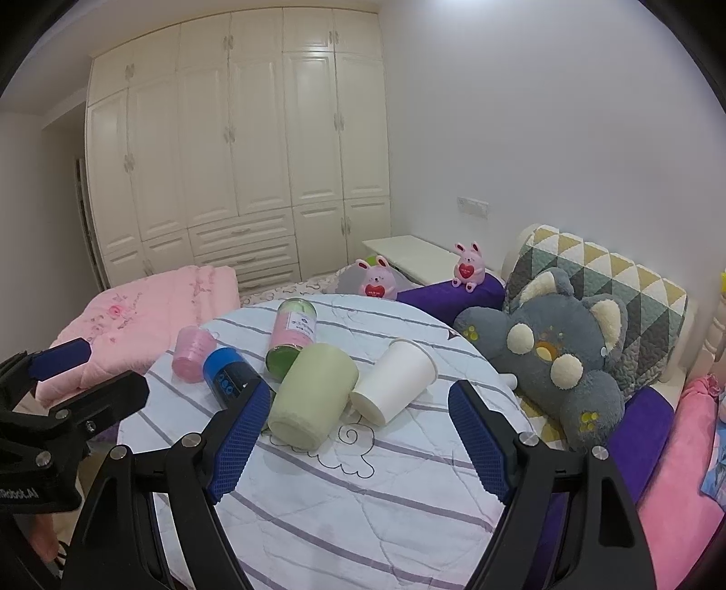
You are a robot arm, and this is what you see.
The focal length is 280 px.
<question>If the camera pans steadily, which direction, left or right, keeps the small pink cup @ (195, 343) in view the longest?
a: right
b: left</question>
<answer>b</answer>
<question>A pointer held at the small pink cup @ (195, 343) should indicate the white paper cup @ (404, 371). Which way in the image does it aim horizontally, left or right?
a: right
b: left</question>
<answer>a</answer>
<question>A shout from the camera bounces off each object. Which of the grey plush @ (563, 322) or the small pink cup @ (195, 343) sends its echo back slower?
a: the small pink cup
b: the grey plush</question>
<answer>b</answer>
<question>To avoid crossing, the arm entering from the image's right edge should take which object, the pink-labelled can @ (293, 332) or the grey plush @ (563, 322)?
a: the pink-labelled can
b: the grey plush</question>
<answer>b</answer>
